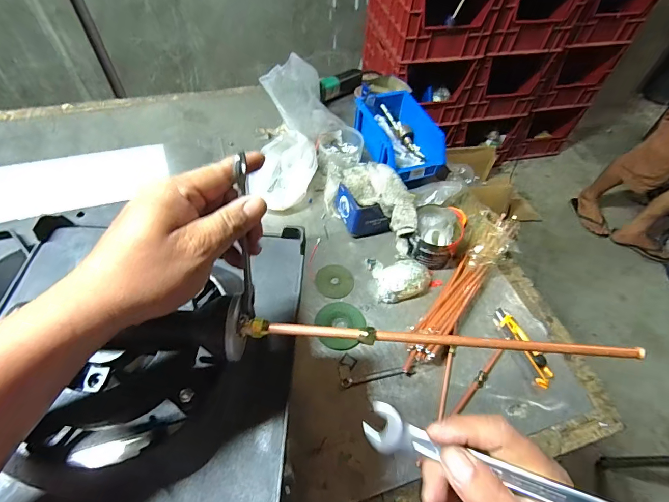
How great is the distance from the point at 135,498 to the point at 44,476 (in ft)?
0.236

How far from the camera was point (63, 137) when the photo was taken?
96.3 cm

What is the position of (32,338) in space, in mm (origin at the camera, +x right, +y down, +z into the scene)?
(-158, 46, 190)

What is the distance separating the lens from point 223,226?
0.761 feet

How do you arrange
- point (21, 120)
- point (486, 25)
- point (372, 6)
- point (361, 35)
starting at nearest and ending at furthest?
1. point (21, 120)
2. point (486, 25)
3. point (372, 6)
4. point (361, 35)

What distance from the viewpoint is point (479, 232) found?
0.808 metres

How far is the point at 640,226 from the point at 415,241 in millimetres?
1622

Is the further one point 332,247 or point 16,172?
point 332,247

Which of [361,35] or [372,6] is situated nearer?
[372,6]

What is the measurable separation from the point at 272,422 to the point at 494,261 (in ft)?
1.984

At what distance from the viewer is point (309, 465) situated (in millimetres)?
565

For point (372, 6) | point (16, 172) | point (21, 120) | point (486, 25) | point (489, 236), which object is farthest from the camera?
point (372, 6)

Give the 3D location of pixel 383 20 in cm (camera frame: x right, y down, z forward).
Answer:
(22.3, -104.8, 163.6)

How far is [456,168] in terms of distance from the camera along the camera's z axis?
188.8 cm

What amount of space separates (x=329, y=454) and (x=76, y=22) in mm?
1896

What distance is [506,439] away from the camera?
21.6 cm

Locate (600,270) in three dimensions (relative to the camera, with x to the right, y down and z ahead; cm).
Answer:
(120.1, 8.7, 163.5)

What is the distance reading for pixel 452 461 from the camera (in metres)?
0.217

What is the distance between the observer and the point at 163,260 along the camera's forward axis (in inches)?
8.18

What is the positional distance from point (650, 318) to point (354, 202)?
4.973ft

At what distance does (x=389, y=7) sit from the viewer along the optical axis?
1.523 m

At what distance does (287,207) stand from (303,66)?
358 mm
